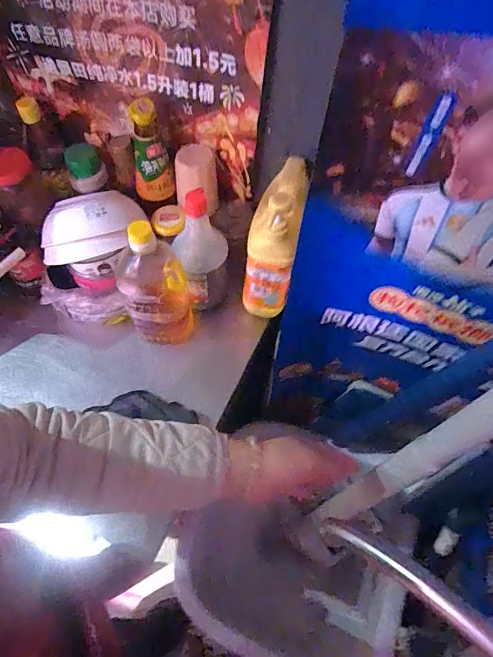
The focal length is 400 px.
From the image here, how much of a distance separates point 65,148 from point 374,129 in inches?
22.30

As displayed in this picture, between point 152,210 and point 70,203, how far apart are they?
0.437ft

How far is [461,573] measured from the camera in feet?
1.90

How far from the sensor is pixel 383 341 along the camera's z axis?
56.1 centimetres

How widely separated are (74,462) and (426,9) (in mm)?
424

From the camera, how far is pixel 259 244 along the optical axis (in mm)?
547

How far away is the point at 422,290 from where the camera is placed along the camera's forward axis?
458 mm

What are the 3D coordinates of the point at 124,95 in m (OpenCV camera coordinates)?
(-0.183, -0.342, 0.584)

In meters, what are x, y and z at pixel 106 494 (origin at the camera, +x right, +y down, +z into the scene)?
(-0.136, 0.159, 0.364)

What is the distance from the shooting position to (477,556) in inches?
22.57

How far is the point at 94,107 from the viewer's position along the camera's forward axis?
2.013ft

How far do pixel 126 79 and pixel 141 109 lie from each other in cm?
6.6

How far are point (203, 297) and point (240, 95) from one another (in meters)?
0.28

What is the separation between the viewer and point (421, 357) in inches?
21.99

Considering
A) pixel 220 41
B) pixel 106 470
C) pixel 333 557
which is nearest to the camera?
pixel 106 470

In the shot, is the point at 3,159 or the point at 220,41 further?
the point at 3,159

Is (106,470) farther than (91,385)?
No

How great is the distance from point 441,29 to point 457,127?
68 mm

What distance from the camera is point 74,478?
0.35 m

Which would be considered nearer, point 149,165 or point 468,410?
point 468,410

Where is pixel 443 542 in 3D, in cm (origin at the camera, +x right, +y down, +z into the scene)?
(27.7, 31.2, 61.3)

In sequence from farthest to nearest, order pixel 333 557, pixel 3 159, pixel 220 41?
pixel 333 557 → pixel 3 159 → pixel 220 41

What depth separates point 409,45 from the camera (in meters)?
0.28
